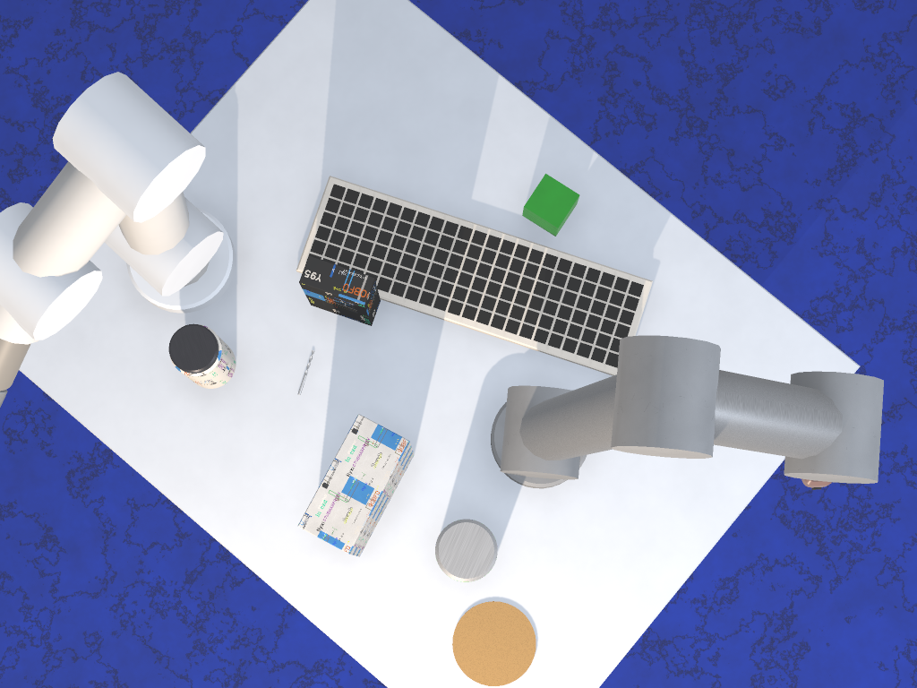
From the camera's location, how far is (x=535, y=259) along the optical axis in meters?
2.10

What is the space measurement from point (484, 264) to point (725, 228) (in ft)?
3.30

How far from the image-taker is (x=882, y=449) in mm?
2935

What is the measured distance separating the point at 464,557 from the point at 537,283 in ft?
1.21

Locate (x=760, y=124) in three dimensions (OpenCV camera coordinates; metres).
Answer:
(0.551, -0.399, 3.019)

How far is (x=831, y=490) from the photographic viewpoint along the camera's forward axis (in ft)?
9.59

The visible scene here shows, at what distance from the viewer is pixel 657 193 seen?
3001 mm

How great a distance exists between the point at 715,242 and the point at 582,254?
0.93 meters

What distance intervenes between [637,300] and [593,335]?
2.82 inches

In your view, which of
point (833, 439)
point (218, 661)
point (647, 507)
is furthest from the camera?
point (218, 661)

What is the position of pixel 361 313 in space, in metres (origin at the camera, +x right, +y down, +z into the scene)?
(-0.118, -0.038, 2.018)

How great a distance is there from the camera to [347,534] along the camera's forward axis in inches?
73.09

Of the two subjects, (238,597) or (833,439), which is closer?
(833,439)

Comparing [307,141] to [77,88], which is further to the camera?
[77,88]

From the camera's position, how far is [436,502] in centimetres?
207.2

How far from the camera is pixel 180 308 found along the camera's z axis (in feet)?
6.80

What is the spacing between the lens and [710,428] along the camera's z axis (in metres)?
1.50
